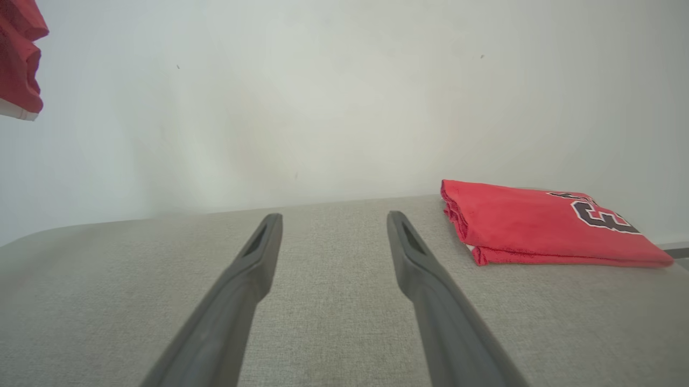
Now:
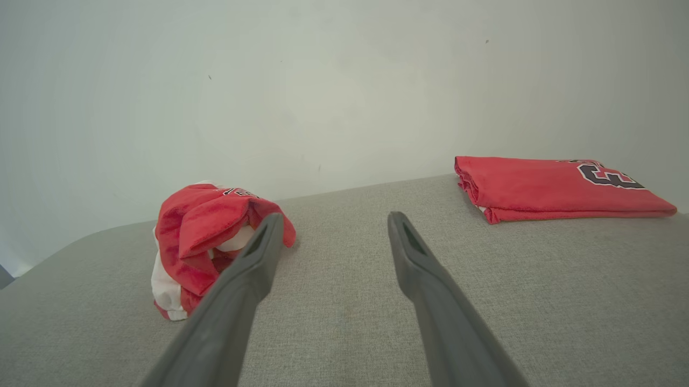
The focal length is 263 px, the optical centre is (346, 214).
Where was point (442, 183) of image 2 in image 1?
[426, 207]
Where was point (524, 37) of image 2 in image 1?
[519, 55]
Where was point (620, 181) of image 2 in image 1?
[614, 224]
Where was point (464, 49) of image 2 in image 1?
[457, 62]
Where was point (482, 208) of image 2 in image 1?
[470, 247]
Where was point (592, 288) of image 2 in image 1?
[590, 359]
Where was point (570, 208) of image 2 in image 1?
[564, 253]
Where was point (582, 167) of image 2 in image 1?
[576, 205]
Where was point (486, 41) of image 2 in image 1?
[481, 55]
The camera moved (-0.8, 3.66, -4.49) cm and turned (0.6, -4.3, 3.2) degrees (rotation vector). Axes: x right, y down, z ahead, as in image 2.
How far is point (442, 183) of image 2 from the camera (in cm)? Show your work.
In image 1: (426, 207)
Lens distortion: small
With the camera's turn undone = (426, 207) rotated by (-0.6, 4.3, -3.2) degrees = (448, 204)
Parallax in y = 204 - 183 = 21 px
Pixels from centre = 204 - 214 = -10 px
Depth = (focal length * move down - pixels from centre * move ahead) / parallax = (263 * 3.66 - (-10) * (-4.49)) / 21 = (962.58 - 44.9) / 21 = 917.68 / 21 = 43.7 cm
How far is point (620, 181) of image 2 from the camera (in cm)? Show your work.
In image 1: (614, 224)
Lens distortion: too large to triangulate
Depth: about 31.3 cm
